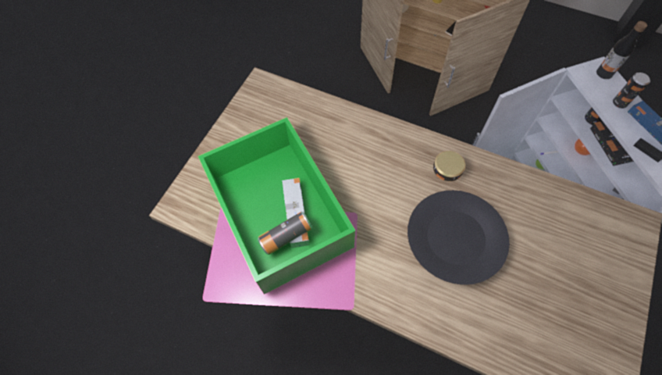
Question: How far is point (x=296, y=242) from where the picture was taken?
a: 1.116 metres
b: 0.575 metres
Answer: a: 1.116 metres

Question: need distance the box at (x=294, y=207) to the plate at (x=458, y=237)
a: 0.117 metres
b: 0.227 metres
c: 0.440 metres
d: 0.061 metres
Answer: c: 0.440 metres

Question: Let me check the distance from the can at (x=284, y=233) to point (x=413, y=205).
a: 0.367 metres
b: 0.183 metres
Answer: a: 0.367 metres

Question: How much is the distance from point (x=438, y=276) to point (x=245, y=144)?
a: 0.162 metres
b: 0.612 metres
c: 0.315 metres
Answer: b: 0.612 metres

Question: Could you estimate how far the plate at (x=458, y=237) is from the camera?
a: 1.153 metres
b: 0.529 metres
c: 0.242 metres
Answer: a: 1.153 metres

